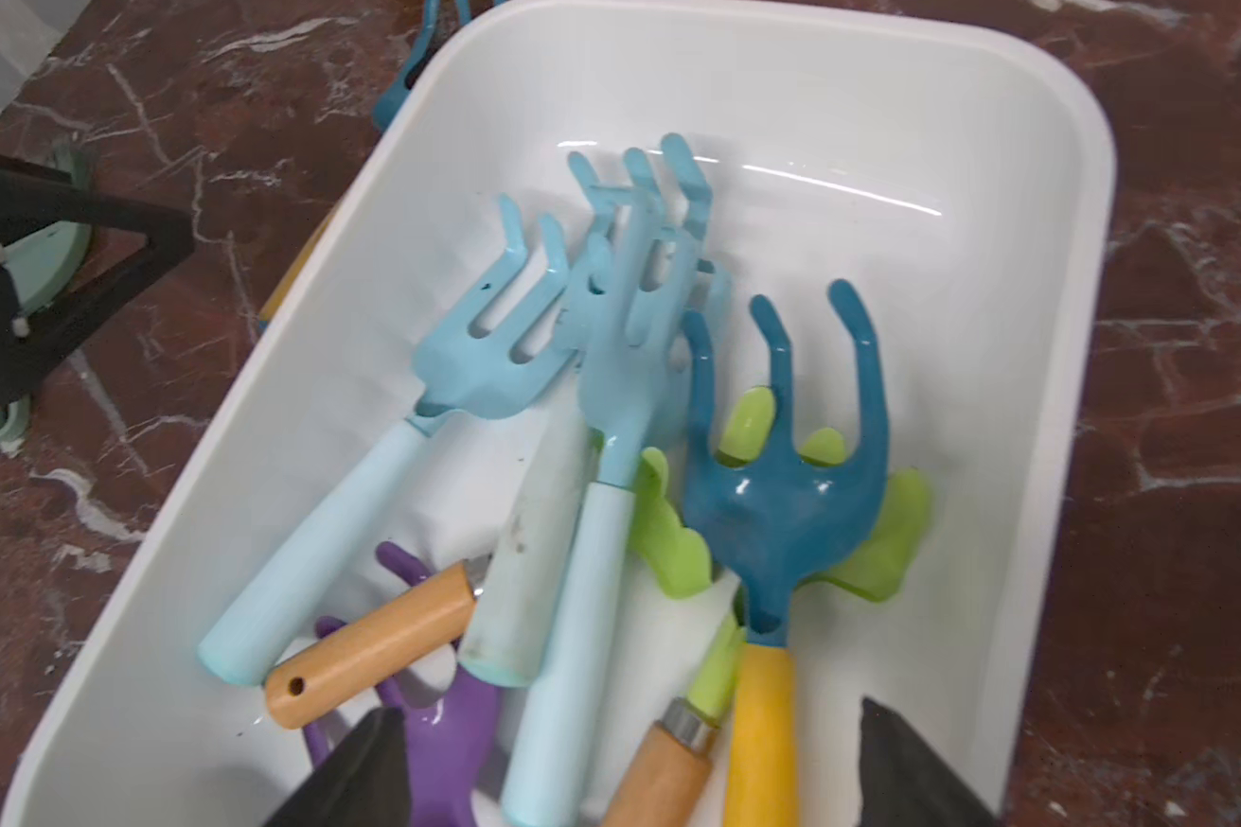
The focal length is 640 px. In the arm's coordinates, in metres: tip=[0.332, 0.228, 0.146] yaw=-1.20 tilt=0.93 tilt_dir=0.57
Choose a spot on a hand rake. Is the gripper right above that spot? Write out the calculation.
Hand rake: pixel (431, 21)
Where the gripper would land: (724, 713)
Gap right in the picture ≈ -0.156 m
Gap up in the picture ≈ 0.343 m
Picture right, in the arm's axes = (cos(yaw), sin(yaw)) = (cos(-1.20), sin(-1.20)) = (0.362, -0.932)
Picture up, in the arm's axes = (-sin(yaw), cos(yaw)) = (0.932, 0.362)
Move = gap right × picture right + gap up × picture up = -0.156 × (0.362, -0.932) + 0.343 × (0.932, 0.362) = (0.263, 0.270) m
Target = tip + move = (0.332, 0.228) + (0.263, 0.270) = (0.595, 0.498) m
Distance to move = √(0.263² + 0.270²) = 0.377 m
Lined up (within 0.02 m)? 0.377 ≥ 0.02, so no
